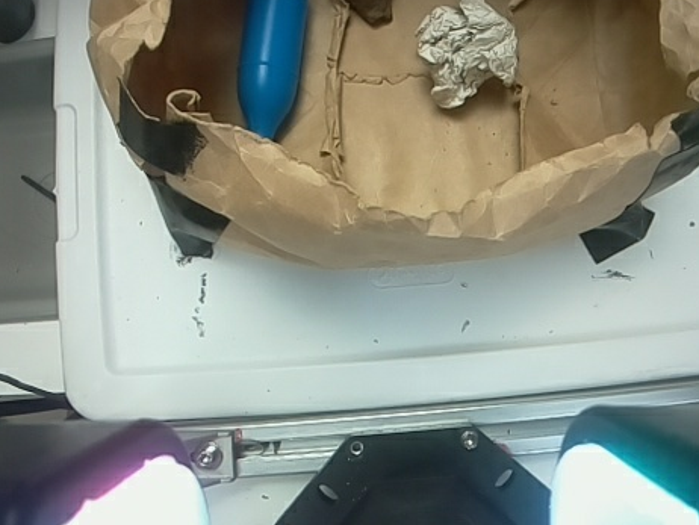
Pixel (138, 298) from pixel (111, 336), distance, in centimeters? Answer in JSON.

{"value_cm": 2.7}

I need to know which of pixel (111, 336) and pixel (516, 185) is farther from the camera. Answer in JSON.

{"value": "pixel (111, 336)"}

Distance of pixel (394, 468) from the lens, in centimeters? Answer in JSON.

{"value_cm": 25.9}

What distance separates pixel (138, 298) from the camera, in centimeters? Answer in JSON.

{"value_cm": 29.1}

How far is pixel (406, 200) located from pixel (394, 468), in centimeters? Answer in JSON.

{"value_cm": 14.8}

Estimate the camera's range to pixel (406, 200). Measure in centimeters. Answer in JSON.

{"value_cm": 29.0}

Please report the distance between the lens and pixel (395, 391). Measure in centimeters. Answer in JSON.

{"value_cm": 27.8}

